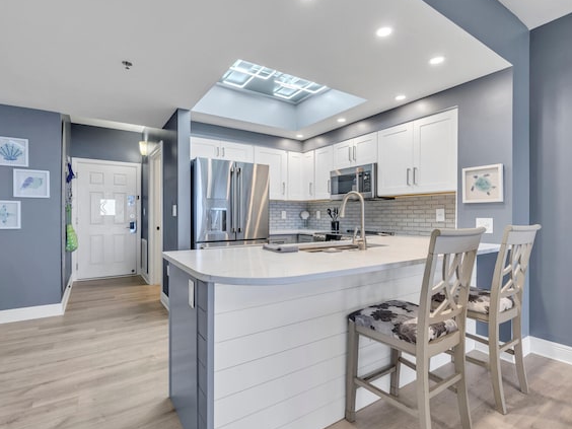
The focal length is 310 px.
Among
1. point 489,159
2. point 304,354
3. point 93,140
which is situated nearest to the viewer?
point 304,354

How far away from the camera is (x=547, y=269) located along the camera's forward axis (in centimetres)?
247

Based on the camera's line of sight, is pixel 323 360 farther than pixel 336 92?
No

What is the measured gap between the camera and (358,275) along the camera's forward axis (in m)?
1.80

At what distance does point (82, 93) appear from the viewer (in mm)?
3014

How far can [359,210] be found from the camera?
14.5 feet

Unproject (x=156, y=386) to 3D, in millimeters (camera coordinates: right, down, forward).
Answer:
(-860, 1154, 2149)

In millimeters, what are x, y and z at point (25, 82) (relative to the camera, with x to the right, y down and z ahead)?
(-2232, -1137, 2796)

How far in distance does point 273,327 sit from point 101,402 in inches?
52.6

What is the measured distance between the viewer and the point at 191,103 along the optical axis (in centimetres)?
325

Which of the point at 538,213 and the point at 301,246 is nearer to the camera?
the point at 301,246

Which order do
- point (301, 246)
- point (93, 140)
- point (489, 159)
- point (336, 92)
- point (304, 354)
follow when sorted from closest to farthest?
point (304, 354) → point (301, 246) → point (489, 159) → point (336, 92) → point (93, 140)

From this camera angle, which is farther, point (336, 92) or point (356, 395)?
point (336, 92)

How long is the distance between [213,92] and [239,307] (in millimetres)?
3133

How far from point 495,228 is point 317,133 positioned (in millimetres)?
2743

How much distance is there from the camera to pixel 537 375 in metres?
2.17

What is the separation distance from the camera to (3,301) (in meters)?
3.47

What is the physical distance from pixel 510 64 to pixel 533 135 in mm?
629

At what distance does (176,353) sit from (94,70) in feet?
7.28

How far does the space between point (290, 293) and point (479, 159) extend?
2.10 meters

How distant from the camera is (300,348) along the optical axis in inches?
62.9

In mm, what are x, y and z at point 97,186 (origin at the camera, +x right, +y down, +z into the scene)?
(-3267, -497, 5619)

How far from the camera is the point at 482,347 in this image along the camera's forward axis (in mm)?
2543
